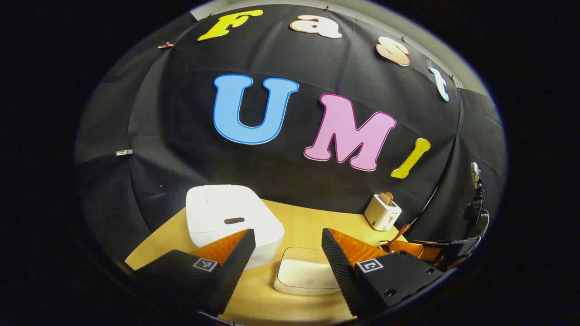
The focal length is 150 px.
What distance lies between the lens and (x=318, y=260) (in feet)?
1.325

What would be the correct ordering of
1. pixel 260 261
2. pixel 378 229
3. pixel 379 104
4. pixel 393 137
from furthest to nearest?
pixel 378 229, pixel 393 137, pixel 379 104, pixel 260 261

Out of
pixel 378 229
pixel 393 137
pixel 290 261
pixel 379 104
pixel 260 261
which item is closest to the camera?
pixel 260 261

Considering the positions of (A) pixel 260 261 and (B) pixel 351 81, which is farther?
(B) pixel 351 81

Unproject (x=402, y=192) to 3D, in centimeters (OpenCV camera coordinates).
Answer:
(64.6, 17.1, 63.9)

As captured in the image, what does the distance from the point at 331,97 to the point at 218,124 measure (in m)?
0.450

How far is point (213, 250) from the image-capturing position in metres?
0.086

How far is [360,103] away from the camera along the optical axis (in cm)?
45.6

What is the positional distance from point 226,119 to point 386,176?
0.782 metres

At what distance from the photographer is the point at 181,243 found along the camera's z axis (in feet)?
1.029

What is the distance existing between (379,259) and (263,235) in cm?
28.3

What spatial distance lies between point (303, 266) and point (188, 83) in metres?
0.925

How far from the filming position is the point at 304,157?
585mm

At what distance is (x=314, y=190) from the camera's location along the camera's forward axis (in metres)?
0.679

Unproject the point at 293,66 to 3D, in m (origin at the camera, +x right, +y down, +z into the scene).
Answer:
(0.013, -0.406, 0.405)

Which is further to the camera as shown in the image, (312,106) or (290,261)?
(312,106)

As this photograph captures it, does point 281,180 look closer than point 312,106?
No

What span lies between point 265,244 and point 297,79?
1.874ft

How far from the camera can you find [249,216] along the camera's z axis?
352 mm

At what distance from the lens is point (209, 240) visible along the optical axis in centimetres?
22.9

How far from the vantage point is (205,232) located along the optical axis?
25.0cm

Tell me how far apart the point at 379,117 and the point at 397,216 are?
1.837ft

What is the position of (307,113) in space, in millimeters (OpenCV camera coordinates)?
(65, -217, 493)
